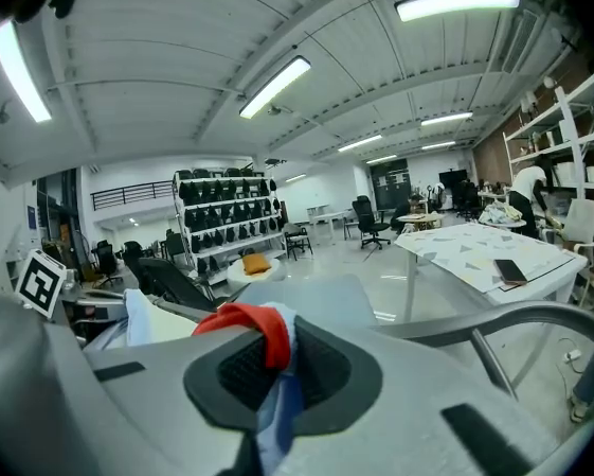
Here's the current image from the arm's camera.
- How far apart, point to point, are the point at <205, 175> and the point at <310, 178>, in meters? No need to be exact. Just the number.
= 3.1
- Can you tell how far the point at <205, 175> is from the camera, in meters? No need to be exact. Just the number.
= 2.5
- depth of the point at <231, 222>
(in meters) No need to be exact. Just the number.
= 2.8
- At what distance from the camera does the point at <398, 240> appear, in meters? No need to be exact. Just the number.
= 0.9
- Could you estimate how far the point at <310, 178> is from the camera, in meters? No need to be exact. Just the number.
= 4.7
- Estimate the camera's range to the point at <187, 102>. (in meters) No need to be exact. Just the number.
= 1.6
- Let me know the depth of the point at <412, 109>. (in meters) No need to be exact. Just the number.
= 2.6
- Tell me if the point at <271, 189> is beyond 7 metres from the camera. (Y/N)
= N.
